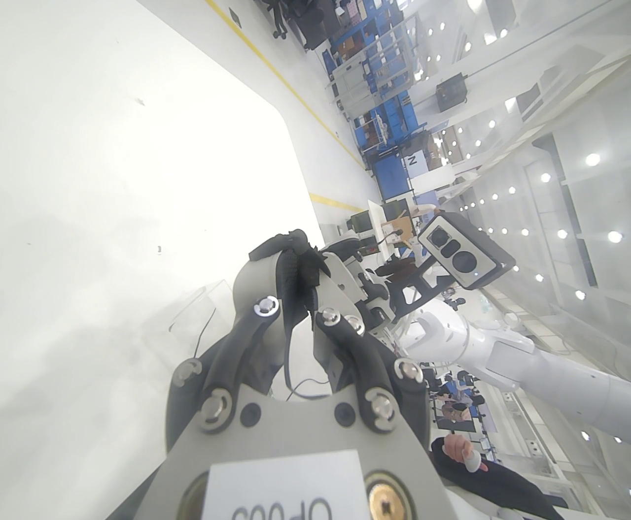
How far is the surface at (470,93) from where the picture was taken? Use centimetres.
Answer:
440.0 cm
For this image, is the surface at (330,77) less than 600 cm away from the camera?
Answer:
Yes
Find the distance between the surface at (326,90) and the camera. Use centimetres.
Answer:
420.7 cm
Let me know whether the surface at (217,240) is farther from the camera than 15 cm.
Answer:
Yes
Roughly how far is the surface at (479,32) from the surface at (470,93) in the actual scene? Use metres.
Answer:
1.201 m
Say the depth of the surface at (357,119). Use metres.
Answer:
5.229 m
